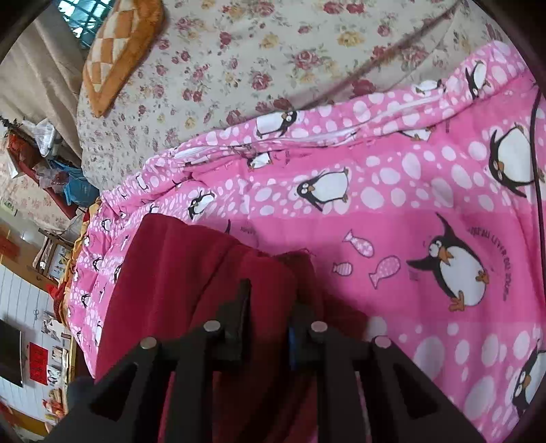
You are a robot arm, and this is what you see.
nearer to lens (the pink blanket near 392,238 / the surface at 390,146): The pink blanket near 392,238
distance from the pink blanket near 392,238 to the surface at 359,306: 48 mm
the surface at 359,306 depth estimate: 100 mm
